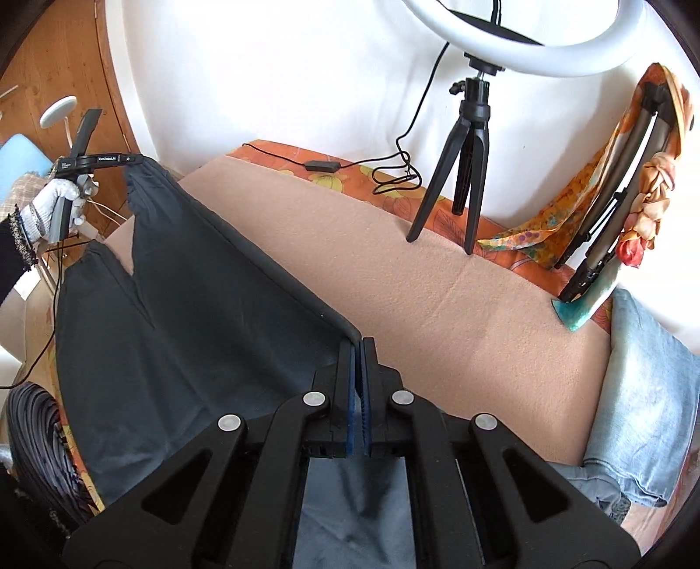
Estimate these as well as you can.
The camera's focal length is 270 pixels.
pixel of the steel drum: steel drum not found
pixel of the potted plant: not in frame
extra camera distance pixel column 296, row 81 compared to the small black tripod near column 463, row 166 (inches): 4.5
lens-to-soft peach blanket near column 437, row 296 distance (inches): 11.0
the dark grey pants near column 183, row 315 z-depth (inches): 10.1
